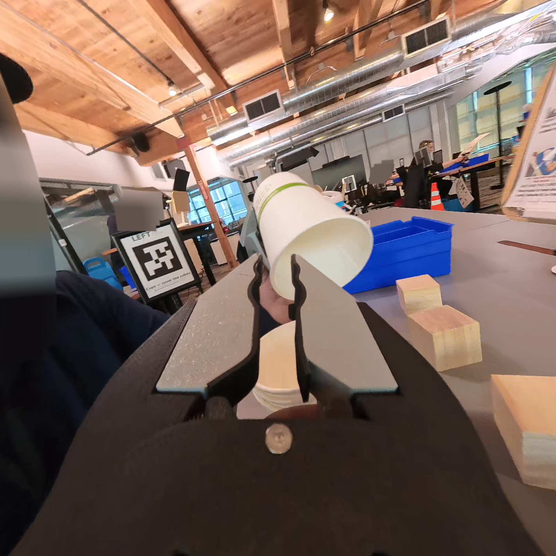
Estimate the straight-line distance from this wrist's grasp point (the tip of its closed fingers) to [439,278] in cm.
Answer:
46.7

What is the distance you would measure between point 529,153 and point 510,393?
40.7 centimetres

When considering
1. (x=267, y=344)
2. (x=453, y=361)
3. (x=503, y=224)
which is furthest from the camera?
(x=503, y=224)

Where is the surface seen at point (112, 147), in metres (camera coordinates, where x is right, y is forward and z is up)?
(-3.255, 4.580, 2.567)

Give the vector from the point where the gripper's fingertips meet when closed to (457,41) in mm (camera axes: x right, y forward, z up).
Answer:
(2853, 3545, 3738)

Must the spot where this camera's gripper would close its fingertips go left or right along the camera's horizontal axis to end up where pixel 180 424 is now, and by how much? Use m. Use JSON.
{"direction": "left", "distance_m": 0.021}

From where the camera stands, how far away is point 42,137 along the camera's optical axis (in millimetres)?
3491

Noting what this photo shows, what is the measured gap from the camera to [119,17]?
251.6 cm

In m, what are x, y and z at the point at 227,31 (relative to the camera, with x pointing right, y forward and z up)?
(-0.688, 3.175, 3.356)

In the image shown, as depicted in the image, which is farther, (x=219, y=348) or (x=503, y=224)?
(x=503, y=224)

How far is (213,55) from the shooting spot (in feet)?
11.617

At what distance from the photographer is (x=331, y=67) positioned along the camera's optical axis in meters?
4.351

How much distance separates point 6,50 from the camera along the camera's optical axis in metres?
2.185

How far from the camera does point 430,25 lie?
350.9 centimetres

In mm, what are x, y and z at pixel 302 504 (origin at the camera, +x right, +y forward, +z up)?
(4, 41, -40)

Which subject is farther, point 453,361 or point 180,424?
point 453,361

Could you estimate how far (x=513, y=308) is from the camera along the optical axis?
0.329 metres

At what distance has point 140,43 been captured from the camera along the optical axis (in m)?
2.902

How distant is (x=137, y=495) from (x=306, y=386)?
0.048 meters

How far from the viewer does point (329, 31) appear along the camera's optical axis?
3.791 meters

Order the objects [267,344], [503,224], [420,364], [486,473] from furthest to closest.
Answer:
1. [503,224]
2. [267,344]
3. [420,364]
4. [486,473]

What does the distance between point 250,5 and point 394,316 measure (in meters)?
4.292

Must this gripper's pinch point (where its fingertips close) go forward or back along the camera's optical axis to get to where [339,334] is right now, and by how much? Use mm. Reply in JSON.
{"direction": "back", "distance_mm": 73}

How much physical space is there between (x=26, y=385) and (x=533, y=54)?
7.938 m

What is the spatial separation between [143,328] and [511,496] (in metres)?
0.509

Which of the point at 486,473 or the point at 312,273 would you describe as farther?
the point at 312,273

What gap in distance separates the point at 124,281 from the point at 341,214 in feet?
7.880
